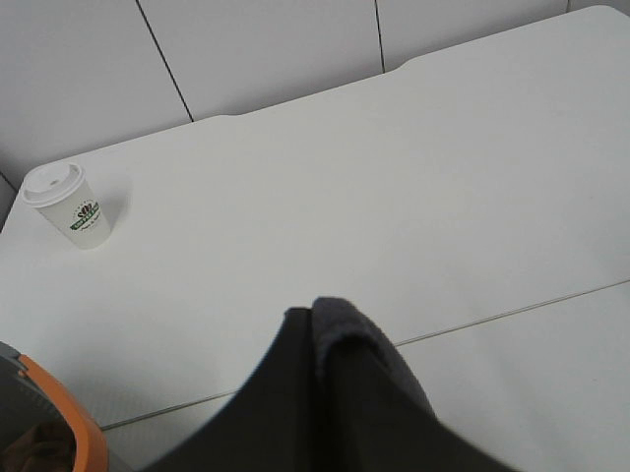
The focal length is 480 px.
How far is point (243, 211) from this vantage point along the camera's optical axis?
2.484 feet

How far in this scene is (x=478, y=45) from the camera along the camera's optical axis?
962mm

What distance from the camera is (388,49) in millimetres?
986

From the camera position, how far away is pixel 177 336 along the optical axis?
0.612 metres

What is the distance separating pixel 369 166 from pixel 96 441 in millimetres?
547

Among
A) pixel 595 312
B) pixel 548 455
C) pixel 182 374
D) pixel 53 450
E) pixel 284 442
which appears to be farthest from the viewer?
pixel 182 374

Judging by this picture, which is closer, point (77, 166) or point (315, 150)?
point (77, 166)

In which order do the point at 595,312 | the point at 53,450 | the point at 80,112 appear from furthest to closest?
the point at 80,112, the point at 595,312, the point at 53,450

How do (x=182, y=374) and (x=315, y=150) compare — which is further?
(x=315, y=150)

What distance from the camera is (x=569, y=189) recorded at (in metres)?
0.648

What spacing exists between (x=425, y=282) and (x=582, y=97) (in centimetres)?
43.8

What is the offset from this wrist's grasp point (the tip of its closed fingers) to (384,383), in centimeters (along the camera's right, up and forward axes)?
(1.2, 0.3, -3.8)

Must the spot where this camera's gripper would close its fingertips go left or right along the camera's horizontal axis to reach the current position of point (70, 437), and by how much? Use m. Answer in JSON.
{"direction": "left", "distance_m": 0.247}

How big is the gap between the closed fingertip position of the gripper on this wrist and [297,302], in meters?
0.496

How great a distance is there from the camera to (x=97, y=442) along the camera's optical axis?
1.090 feet

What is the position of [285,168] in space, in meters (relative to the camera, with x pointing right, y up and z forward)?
(-0.046, 0.077, 0.814)

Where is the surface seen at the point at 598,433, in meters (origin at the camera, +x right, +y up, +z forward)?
(0.255, -0.195, 0.436)

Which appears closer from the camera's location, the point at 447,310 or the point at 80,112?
the point at 447,310

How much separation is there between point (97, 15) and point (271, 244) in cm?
50.9

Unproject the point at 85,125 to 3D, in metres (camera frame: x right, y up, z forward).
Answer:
(-0.448, 0.175, 0.963)

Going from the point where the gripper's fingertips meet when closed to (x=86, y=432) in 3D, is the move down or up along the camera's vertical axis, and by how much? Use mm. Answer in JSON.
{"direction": "down", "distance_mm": 114}

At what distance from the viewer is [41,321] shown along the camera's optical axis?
682 mm

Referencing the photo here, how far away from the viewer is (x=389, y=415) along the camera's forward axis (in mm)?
73

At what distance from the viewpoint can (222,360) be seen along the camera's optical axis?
1.881 feet

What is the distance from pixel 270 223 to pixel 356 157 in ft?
0.608

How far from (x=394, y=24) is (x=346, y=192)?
0.415m
